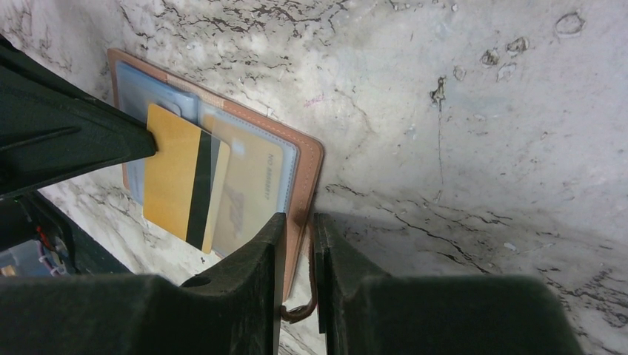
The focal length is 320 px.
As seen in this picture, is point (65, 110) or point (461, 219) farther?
point (65, 110)

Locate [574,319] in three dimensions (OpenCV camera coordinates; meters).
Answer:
(0.086, 0.047, 0.106)

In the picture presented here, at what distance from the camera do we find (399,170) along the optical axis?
122 mm

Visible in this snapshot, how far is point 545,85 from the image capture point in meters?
0.089

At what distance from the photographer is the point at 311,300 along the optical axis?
0.580 ft

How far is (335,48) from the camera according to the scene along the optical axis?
11.9 centimetres

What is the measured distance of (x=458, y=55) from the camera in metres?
0.098

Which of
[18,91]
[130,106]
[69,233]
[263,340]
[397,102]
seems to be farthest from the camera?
[69,233]

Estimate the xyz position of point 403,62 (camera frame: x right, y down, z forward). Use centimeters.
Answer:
(2.9, -3.9, 10.8)

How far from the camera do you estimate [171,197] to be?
197 millimetres

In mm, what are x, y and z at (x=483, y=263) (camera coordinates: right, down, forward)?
(61, 31, 117)

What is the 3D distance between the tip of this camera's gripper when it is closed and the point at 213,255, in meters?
0.101

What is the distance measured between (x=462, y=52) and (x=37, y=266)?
2.429 feet

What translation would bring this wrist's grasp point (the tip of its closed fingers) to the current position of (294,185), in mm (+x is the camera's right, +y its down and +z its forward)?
(-4, -16, 2)

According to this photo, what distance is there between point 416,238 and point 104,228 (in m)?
0.320

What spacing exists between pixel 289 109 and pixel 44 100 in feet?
0.392

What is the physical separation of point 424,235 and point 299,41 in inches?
3.58

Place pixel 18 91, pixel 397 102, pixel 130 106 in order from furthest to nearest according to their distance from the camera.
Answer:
1. pixel 130 106
2. pixel 18 91
3. pixel 397 102

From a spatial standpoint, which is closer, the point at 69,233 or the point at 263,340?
the point at 263,340

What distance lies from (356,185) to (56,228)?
0.427 meters

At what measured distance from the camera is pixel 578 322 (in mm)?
106

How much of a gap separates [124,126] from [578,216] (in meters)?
0.199

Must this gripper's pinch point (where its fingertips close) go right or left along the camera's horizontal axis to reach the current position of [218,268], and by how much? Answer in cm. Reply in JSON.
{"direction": "left", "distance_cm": 1.8}

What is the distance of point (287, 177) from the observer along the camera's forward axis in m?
0.151

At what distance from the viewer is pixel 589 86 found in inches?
3.30

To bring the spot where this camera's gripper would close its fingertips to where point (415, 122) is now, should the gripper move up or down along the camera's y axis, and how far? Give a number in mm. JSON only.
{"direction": "up", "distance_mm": 38}

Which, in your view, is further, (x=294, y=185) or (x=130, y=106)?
(x=130, y=106)
